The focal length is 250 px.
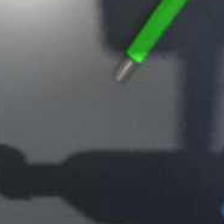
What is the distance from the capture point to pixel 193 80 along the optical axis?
110 mm

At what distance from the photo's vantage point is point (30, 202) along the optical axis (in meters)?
0.14

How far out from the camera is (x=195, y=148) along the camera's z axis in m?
0.13

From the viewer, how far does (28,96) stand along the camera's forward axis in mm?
106

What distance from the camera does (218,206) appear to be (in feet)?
0.52

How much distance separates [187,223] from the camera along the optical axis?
0.16 m

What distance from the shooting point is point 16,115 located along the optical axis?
110 millimetres
